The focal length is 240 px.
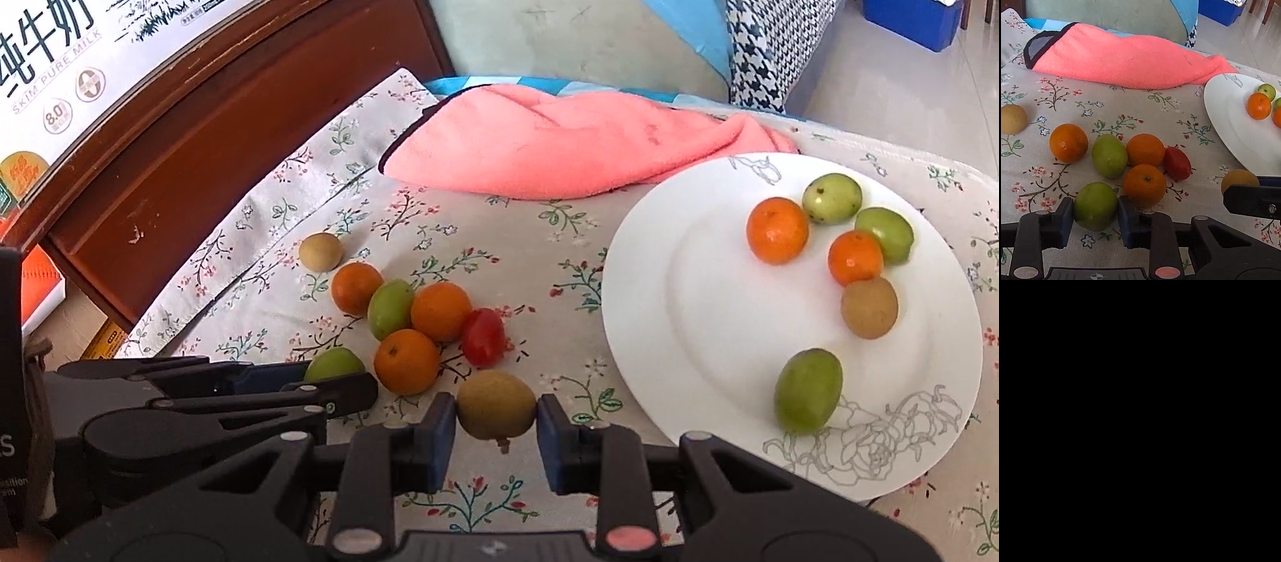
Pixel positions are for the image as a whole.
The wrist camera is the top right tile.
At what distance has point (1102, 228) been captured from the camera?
14.2 centimetres

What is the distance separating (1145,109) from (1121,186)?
101 mm

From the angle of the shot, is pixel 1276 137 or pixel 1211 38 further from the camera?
pixel 1211 38

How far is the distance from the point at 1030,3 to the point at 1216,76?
1.191 ft

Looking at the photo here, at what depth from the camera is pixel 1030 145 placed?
19.3cm

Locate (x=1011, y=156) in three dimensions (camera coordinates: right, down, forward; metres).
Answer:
(-0.107, 0.013, 0.181)

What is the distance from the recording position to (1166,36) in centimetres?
40.7

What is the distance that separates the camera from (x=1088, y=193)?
5.61 inches

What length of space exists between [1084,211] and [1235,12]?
1808 mm

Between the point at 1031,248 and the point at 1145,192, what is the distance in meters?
0.105

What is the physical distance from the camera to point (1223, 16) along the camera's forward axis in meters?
1.524

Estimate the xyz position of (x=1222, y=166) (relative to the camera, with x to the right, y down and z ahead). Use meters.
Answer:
(0.079, 0.025, 0.224)

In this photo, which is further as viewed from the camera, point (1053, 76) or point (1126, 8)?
point (1126, 8)

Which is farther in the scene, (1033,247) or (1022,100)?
(1022,100)

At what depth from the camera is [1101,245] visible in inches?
6.06

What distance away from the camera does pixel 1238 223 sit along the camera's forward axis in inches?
7.33

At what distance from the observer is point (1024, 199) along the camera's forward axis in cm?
16.1
